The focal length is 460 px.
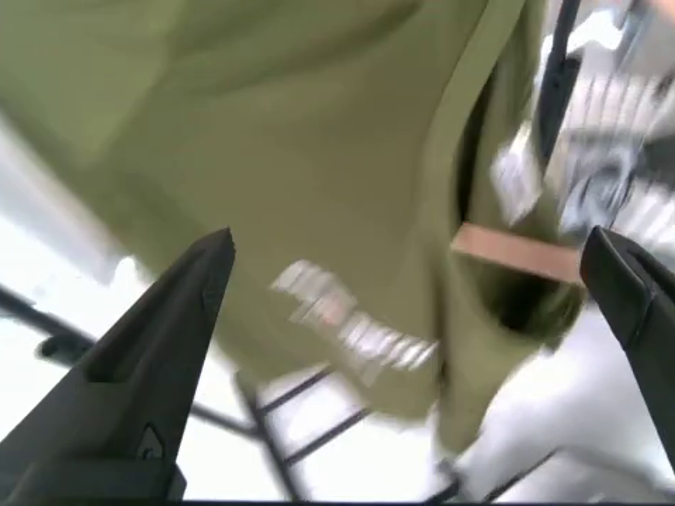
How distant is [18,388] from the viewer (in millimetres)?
1328

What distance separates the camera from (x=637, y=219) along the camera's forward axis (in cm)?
82.6

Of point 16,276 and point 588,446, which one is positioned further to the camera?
point 16,276

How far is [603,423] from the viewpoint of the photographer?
0.992 m

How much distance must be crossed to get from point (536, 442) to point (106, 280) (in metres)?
1.268

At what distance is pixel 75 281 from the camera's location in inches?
57.03

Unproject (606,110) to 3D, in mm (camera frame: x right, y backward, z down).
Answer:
(609, -983, -323)

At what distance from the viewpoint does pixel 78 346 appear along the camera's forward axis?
1.787ft

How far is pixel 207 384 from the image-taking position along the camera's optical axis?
1224 mm

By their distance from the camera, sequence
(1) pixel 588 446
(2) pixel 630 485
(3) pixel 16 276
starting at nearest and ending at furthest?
(2) pixel 630 485, (1) pixel 588 446, (3) pixel 16 276

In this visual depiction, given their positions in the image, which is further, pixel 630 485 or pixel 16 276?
pixel 16 276

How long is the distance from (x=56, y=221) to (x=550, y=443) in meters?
1.354

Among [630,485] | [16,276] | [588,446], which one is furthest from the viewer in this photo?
[16,276]

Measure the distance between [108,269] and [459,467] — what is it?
3.691 feet

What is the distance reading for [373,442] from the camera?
1.082 meters

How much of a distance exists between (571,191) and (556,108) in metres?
0.202

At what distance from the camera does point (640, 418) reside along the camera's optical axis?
0.975 m

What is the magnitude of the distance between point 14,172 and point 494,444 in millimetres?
1300

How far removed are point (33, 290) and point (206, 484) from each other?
76.9 centimetres

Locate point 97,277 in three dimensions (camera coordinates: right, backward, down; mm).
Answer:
(-703, -1391, 73)

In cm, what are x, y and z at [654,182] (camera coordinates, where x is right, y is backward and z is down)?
(56.3, -76.5, -12.6)

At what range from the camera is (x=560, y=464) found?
30.52 inches
